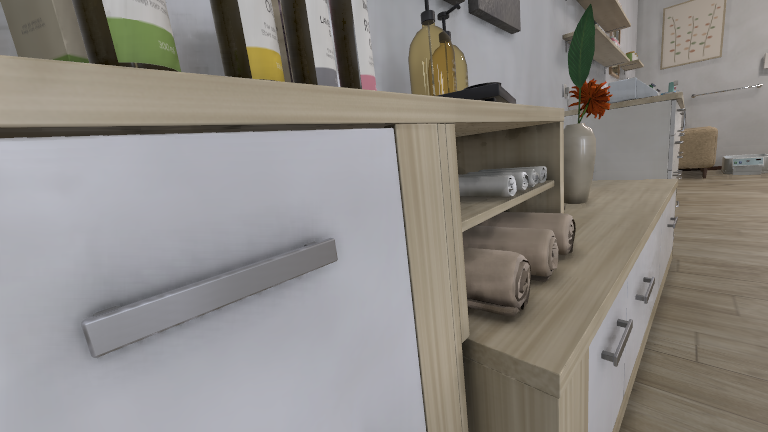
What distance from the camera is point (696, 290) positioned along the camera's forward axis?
4.292 feet

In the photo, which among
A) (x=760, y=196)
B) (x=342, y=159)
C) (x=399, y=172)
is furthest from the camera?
(x=760, y=196)

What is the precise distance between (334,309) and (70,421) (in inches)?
6.70

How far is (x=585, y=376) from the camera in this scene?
46.9cm

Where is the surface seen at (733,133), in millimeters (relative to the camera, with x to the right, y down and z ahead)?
(4603, -1086, 4030)

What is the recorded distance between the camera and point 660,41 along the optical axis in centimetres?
430.5

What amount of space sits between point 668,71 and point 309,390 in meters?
6.15

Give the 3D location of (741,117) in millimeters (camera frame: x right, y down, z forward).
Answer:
(4620, -1273, 3955)

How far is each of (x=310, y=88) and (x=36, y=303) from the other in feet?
0.68

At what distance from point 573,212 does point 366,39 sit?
3.406 ft

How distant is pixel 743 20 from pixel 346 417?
245.65 inches

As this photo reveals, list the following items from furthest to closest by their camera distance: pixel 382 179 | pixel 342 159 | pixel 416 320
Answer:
pixel 416 320 → pixel 382 179 → pixel 342 159

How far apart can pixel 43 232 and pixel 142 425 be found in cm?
12.3

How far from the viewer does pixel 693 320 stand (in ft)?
3.66

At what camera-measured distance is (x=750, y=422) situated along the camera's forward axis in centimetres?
72.4

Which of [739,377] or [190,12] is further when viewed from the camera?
[739,377]

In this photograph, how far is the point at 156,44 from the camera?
8.50 inches

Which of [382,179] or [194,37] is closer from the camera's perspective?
[382,179]

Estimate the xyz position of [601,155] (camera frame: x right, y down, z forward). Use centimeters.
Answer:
(131.8, -36.7, 185.5)

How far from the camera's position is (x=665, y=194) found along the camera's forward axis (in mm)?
1245

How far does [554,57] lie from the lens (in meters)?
1.82

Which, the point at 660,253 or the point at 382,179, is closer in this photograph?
the point at 382,179

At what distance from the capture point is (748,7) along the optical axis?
12.240 feet
